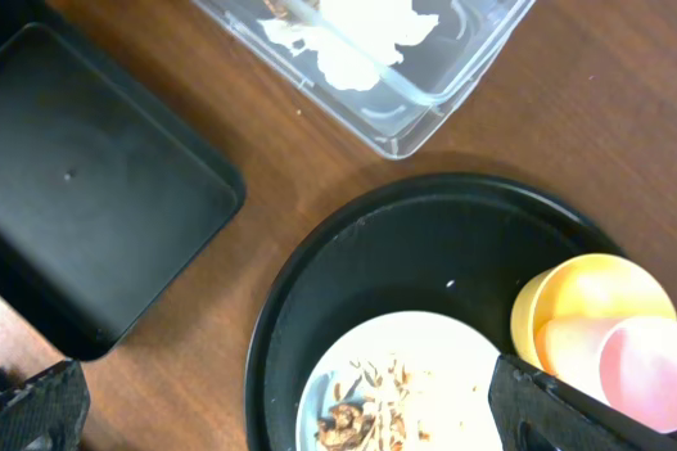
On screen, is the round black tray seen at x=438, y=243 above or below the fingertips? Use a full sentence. In the photo, the round black tray seen at x=438, y=243 is above the fingertips.
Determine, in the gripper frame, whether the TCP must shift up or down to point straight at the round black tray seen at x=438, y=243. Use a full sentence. For pointing at the round black tray seen at x=438, y=243, the required vertical shift in gripper coordinates is down.
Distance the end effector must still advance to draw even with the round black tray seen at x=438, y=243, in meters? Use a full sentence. Only counting the approach direction, the round black tray seen at x=438, y=243 is forward of the fingertip plane by 0.253 meters.
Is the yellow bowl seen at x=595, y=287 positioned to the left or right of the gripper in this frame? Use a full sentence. To reach the yellow bowl seen at x=595, y=287, the hand has to go right.
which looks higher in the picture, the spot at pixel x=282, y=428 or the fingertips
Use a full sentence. In the picture, the fingertips appear higher than the spot at pixel x=282, y=428.
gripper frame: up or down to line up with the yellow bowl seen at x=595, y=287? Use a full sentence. In the gripper's own frame, the vertical direction toward the yellow bowl seen at x=595, y=287 is down.
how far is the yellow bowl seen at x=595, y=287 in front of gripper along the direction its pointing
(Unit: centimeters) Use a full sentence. The axial distance from the jaws to the yellow bowl seen at x=595, y=287 is 21.5 centimeters.
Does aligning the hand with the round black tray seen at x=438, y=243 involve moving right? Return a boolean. true
